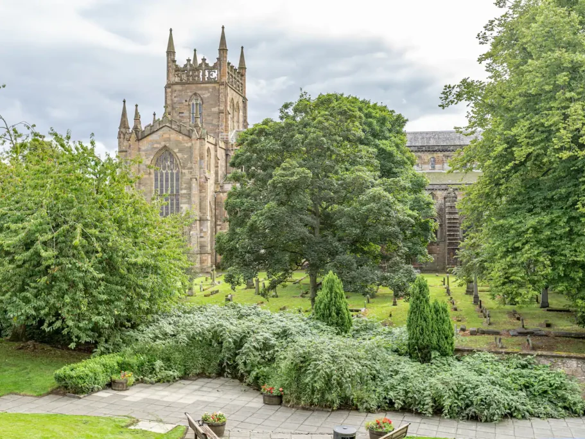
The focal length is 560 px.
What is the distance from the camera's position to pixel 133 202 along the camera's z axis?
818 inches

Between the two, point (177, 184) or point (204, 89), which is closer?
point (177, 184)

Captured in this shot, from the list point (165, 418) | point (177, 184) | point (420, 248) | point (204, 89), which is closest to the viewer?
point (165, 418)

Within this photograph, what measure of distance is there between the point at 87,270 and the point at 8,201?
3.77 metres

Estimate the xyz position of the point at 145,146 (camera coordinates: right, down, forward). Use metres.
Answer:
(-14.38, -7.16, 55.30)

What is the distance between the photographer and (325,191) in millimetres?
25096

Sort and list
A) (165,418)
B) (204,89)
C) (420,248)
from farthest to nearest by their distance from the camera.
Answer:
(204,89), (420,248), (165,418)

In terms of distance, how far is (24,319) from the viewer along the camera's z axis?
17.9 metres

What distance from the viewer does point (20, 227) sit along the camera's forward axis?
17489 mm

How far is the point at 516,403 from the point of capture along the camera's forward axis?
14.7 m

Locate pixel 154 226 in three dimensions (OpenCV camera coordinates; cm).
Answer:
(-523, 27, 2144)

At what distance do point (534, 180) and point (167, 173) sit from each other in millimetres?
40714

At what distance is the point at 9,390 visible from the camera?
1617 cm

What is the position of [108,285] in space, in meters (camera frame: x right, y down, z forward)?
(-6.01, 2.14, 18.51)

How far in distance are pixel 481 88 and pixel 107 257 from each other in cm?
1708

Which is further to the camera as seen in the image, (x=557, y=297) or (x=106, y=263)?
(x=557, y=297)

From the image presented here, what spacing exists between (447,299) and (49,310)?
22.8 meters

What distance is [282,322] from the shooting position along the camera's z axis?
1936cm

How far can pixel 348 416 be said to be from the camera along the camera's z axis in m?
14.7

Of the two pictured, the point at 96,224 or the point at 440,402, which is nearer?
the point at 440,402

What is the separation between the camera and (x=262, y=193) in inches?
1043

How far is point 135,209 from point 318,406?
403 inches

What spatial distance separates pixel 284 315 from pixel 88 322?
6693mm
